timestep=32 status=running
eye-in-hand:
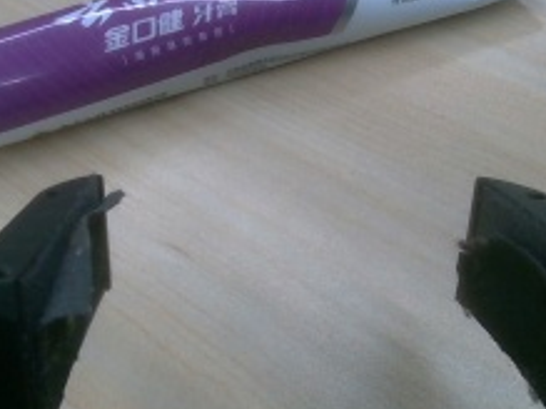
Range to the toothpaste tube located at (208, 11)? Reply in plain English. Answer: It's about 14.0 centimetres away.
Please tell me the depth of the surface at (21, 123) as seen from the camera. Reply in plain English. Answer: Its depth is about 13.7 centimetres.
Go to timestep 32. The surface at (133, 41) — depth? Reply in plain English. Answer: The depth is 13.6 centimetres.
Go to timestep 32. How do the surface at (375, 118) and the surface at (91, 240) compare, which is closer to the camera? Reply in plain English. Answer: Looks like the surface at (91, 240).
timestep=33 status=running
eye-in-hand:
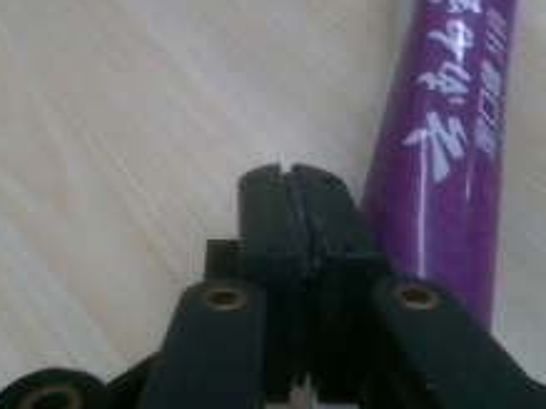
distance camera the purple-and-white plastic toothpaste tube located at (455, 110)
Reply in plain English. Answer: The camera is 11.5 centimetres from the purple-and-white plastic toothpaste tube located at (455, 110).
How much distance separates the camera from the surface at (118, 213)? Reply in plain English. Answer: Somewhere near 13.4 centimetres.
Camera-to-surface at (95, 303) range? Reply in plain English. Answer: 12.6 centimetres, roughly.
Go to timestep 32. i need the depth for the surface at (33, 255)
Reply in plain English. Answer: About 6.7 centimetres.
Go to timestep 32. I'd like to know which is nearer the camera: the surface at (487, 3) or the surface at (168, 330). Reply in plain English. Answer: The surface at (168, 330).
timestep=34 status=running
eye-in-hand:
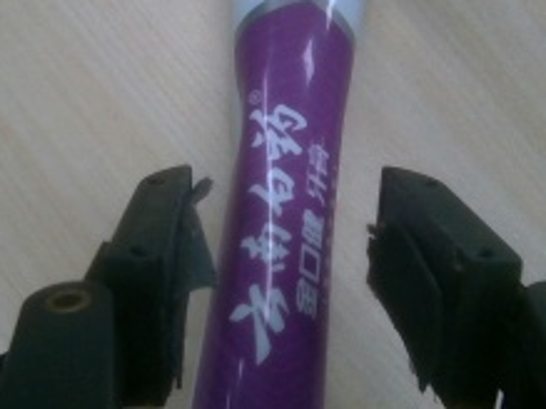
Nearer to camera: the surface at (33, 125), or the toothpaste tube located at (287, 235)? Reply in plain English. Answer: Looks like the toothpaste tube located at (287, 235).
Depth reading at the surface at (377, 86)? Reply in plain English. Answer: Around 15.7 centimetres.
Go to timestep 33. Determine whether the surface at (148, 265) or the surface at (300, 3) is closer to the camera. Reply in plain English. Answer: The surface at (148, 265) is nearer the lens.
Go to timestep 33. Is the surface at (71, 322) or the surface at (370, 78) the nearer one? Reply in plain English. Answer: The surface at (71, 322) is closer to the camera.
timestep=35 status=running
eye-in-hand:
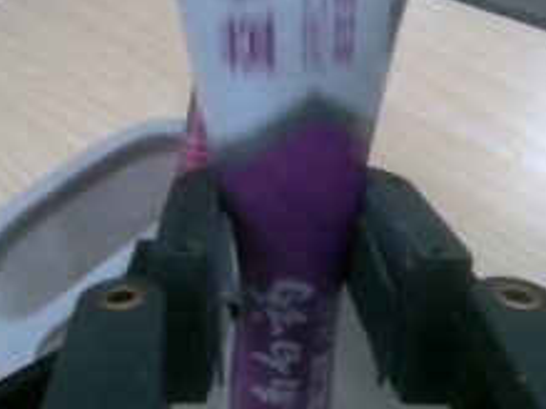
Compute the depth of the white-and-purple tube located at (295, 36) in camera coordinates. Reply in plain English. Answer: The white-and-purple tube located at (295, 36) sits about 7.4 centimetres away.
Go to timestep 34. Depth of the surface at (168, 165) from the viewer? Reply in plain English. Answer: The camera is 14.7 centimetres from the surface at (168, 165).
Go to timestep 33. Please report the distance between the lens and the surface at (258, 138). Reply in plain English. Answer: Approximately 14.2 centimetres.
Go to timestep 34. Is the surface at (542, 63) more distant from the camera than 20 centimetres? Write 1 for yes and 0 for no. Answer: 0
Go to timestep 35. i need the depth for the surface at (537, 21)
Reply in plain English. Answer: Around 139.8 centimetres.
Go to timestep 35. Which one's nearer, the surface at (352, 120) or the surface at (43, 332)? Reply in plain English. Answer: I'd say the surface at (352, 120).
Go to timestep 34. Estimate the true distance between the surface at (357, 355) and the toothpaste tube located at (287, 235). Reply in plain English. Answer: roughly 6.2 centimetres
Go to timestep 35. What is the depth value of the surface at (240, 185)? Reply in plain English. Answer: Estimated at 8.6 centimetres.
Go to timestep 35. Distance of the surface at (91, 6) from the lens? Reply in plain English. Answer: 40.8 centimetres, roughly.
